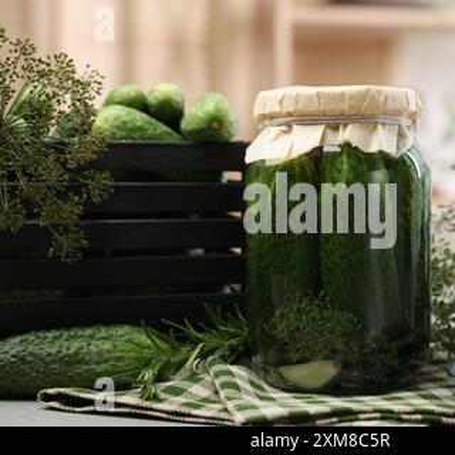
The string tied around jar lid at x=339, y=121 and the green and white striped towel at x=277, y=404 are 162 mm apart.
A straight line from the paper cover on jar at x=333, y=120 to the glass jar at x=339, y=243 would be 70 mm long.
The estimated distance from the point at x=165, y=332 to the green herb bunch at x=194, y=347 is 33 mm.
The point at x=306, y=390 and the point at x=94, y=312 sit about 152 mm from each other.
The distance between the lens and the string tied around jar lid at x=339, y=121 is 785 mm.
